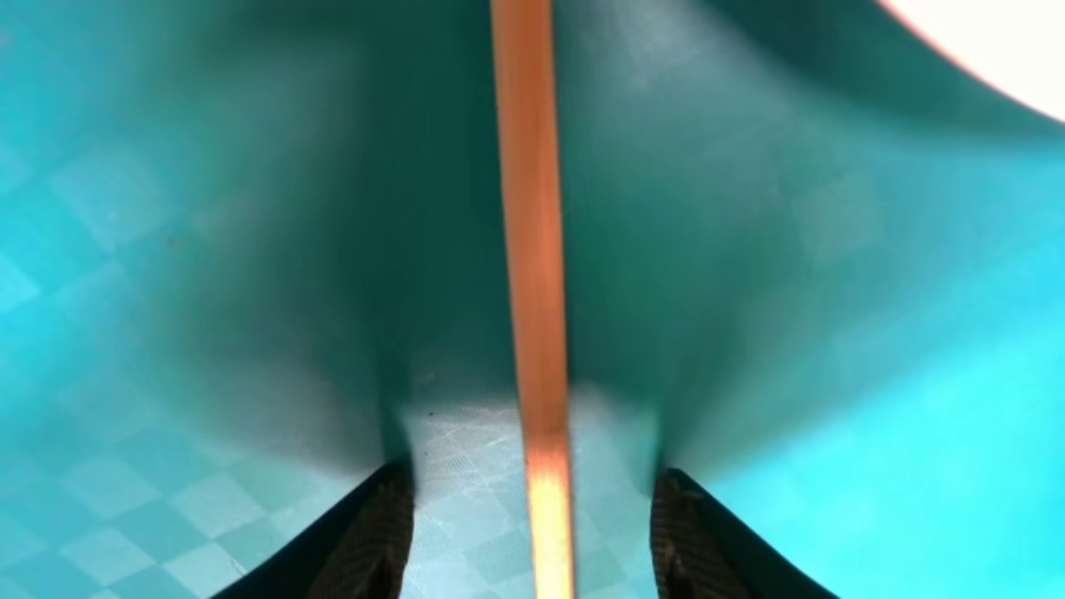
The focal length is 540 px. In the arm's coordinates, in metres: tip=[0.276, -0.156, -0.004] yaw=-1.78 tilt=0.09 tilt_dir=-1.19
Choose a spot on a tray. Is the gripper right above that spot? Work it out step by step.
Tray: pixel (1012, 30)
Going straight down, the gripper lands at: (528, 492)
Gap right in the picture ≈ 0.064 m
Gap up in the picture ≈ 0.074 m
Picture right, in the arm's axes = (cos(yaw), sin(yaw)) = (cos(-1.78), sin(-1.78)) = (-0.208, -0.978)
Picture up, in the arm's axes = (-sin(yaw), cos(yaw)) = (0.978, -0.208)
Move = gap right * picture right + gap up * picture up = 0.064 * (-0.208, -0.978) + 0.074 * (0.978, -0.208) = (0.059, -0.078) m
New position = tip + move = (0.276, -0.156) + (0.059, -0.078) = (0.335, -0.234) m
Length of the move = sqrt(0.059^2 + (-0.078)^2) = 0.098 m
Lined up (within 0.02 m)? 0.098 >= 0.02, so no
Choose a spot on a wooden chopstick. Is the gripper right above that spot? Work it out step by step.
Wooden chopstick: pixel (536, 333)
Going straight down, the gripper lands at: (528, 492)
Gap right in the picture ≈ 0.001 m
Gap up in the picture ≈ 0.033 m
Picture right, in the arm's axes = (cos(yaw), sin(yaw)) = (cos(-1.78), sin(-1.78)) = (-0.208, -0.978)
Picture up, in the arm's axes = (-sin(yaw), cos(yaw)) = (0.978, -0.208)
Move = gap right * picture right + gap up * picture up = 0.001 * (-0.208, -0.978) + 0.033 * (0.978, -0.208) = (0.032, -0.008) m
New position = tip + move = (0.276, -0.156) + (0.032, -0.008) = (0.308, -0.164) m
Length of the move = sqrt(0.032^2 + (-0.008)^2) = 0.033 m
Lined up (within 0.02 m)? 0.033 >= 0.02, so no
